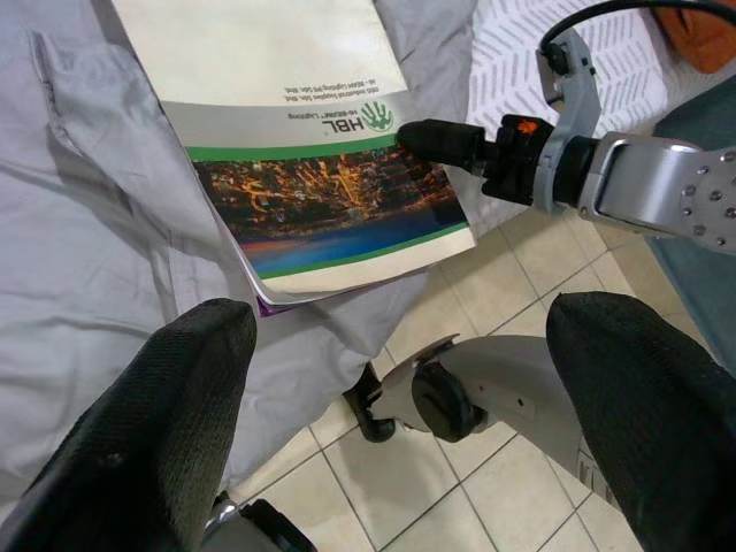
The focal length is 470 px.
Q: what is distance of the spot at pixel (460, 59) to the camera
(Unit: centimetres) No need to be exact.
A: Roughly 36 centimetres.
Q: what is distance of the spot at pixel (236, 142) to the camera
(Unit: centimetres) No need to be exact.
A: Roughly 26 centimetres.
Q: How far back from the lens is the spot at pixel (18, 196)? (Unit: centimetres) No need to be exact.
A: Roughly 25 centimetres.
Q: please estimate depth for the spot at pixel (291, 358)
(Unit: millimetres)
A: Roughly 276 millimetres.
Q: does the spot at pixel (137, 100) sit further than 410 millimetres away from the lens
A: No.
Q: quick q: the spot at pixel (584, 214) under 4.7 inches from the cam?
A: No.
